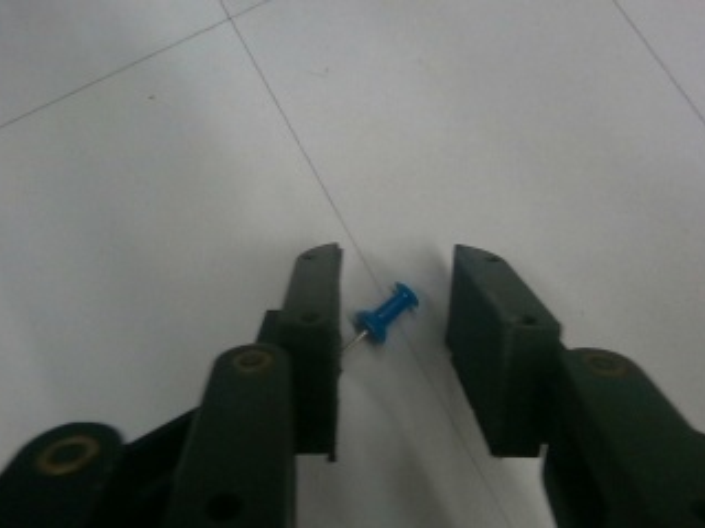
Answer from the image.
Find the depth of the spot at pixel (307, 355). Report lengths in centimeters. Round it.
About 7 centimeters.
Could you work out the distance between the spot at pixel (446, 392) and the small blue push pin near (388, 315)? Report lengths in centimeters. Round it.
About 2 centimeters.
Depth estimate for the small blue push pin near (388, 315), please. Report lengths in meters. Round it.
About 0.11 meters.
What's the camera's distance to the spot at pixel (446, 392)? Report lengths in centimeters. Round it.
About 11 centimeters.
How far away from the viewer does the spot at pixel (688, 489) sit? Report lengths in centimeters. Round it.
About 5 centimeters.
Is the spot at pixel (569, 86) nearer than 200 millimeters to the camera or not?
Yes.
